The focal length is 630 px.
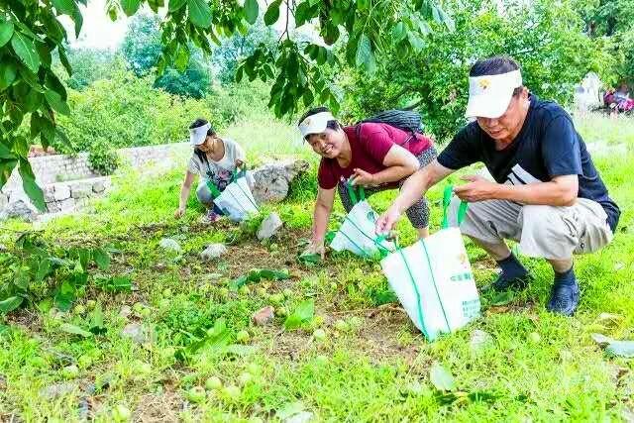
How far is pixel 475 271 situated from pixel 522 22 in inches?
237

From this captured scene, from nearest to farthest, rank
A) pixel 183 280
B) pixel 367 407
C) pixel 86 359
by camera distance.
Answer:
pixel 367 407, pixel 86 359, pixel 183 280

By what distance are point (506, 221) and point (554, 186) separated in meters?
0.50

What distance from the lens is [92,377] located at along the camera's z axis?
2.43 metres

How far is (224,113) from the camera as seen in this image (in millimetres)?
25234

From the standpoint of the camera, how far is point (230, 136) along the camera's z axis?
11.5 metres

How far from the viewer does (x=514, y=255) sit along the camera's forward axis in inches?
137

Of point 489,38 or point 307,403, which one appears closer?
point 307,403

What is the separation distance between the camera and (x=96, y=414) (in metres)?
2.11

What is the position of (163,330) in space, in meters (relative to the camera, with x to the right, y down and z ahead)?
(-0.70, 0.54, 2.87)

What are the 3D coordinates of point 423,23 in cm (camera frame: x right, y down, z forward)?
(55, -96, 323)

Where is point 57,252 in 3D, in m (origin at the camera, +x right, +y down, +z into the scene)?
(-1.84, 0.29, 4.48)

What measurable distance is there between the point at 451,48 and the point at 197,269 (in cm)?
550

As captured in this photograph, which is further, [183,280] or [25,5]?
[183,280]

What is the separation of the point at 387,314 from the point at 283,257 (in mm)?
1586

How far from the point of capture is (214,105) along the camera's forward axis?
26.1m

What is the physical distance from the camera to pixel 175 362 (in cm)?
255

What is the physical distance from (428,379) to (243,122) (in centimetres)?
1218

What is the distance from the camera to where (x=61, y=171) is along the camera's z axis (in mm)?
11688

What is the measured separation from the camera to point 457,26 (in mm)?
8500

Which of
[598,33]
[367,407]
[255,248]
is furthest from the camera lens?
[598,33]

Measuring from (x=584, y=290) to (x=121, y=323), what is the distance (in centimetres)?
227

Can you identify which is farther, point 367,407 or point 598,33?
point 598,33
